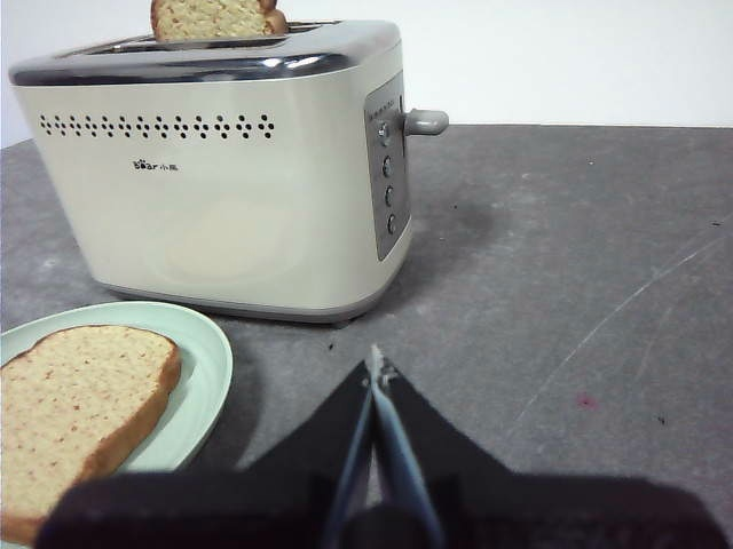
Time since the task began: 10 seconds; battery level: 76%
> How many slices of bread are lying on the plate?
One
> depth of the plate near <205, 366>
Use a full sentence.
The distance from the camera to the plate near <205, 366> is 0.323 m.
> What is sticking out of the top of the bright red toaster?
Bread, but the toaster is cream, not red
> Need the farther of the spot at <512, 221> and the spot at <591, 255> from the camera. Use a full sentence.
Between the spot at <512, 221> and the spot at <591, 255>, the object deeper in the scene is the spot at <512, 221>.
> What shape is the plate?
Round
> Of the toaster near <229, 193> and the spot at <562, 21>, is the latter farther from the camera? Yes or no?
yes
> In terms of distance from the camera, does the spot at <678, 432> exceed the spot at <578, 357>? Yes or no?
no
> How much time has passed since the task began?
10 seconds
